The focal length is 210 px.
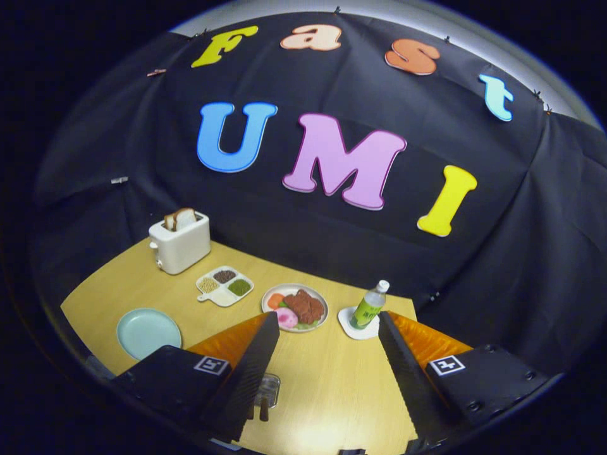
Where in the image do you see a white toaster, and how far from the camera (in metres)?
[179, 243], 0.574 metres

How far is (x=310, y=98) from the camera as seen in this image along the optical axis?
1.619ft

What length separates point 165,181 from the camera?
2.372 feet

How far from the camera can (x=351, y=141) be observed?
536 millimetres

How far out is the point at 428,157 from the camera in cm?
50.7

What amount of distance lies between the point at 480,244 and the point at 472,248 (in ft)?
0.14

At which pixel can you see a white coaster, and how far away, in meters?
[344,323], 0.539 meters

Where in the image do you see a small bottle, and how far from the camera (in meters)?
(369,306), 0.450 meters

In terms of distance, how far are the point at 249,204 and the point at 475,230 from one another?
2.723 ft

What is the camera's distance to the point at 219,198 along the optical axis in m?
0.71

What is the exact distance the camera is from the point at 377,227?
0.65 metres

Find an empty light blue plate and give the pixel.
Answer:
[147,332]

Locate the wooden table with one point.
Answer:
(334,392)

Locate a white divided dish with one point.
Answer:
(224, 286)

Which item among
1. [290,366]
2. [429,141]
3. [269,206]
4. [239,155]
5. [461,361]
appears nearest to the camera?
[461,361]

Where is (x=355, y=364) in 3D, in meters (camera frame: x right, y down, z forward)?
(0.115, 0.397, 0.403)

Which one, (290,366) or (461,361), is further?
(290,366)

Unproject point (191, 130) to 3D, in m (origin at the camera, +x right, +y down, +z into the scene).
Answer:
(-0.422, -0.400, 0.592)

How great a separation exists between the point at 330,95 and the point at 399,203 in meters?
0.44

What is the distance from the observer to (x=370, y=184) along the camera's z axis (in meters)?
0.59

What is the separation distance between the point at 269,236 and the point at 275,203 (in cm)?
15.4

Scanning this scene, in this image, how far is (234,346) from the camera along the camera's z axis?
0.09 m

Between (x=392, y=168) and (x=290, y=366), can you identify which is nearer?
(x=290, y=366)
